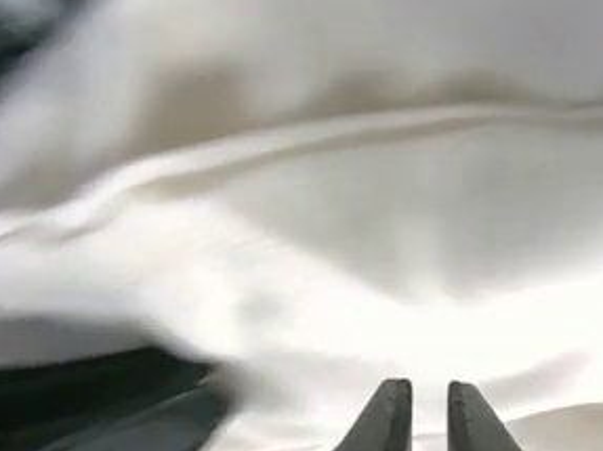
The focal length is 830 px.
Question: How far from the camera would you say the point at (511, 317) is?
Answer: 16.9 cm

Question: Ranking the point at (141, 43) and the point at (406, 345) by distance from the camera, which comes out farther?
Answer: the point at (406, 345)

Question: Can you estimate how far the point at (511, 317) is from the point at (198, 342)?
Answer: 8.3 cm

